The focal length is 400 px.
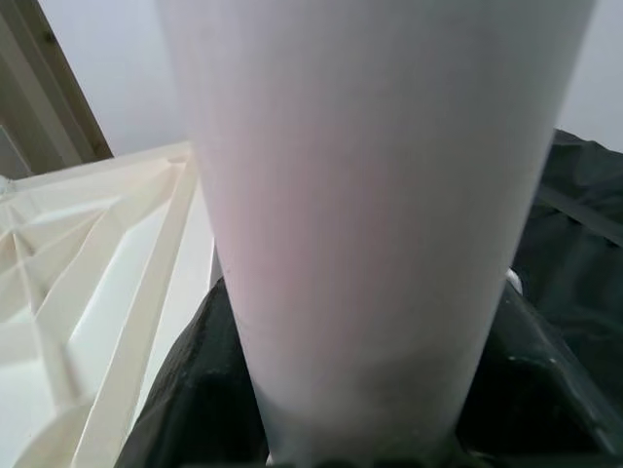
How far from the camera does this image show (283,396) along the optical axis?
56 millimetres

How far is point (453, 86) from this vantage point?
0.130ft

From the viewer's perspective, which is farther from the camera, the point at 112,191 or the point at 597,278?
the point at 112,191

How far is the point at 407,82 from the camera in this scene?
3.9cm

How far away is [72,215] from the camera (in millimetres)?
376

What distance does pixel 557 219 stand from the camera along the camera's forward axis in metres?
0.303

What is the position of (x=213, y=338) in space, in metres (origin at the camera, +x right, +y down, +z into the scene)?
(-0.016, 0.017, 0.062)

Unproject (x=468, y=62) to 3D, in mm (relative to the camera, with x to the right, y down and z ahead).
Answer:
(16, -17, 39)

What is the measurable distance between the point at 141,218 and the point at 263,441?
343mm

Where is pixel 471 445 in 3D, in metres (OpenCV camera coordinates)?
(0.025, 0.034, 0.062)

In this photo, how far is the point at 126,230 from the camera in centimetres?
35.1

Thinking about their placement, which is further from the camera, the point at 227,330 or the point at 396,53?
the point at 227,330

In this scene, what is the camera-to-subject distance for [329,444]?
58 mm

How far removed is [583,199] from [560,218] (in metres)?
0.043

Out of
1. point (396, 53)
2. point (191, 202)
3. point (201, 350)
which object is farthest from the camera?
point (191, 202)

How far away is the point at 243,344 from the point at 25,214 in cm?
42.3

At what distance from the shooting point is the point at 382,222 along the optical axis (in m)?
0.047

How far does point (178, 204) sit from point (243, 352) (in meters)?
0.304

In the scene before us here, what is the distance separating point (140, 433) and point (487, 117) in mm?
60

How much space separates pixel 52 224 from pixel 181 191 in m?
0.128

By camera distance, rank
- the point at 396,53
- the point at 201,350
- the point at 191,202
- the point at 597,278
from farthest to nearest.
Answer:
the point at 191,202, the point at 597,278, the point at 201,350, the point at 396,53

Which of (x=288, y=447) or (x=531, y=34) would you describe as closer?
(x=531, y=34)

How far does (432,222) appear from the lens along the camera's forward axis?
0.156 feet
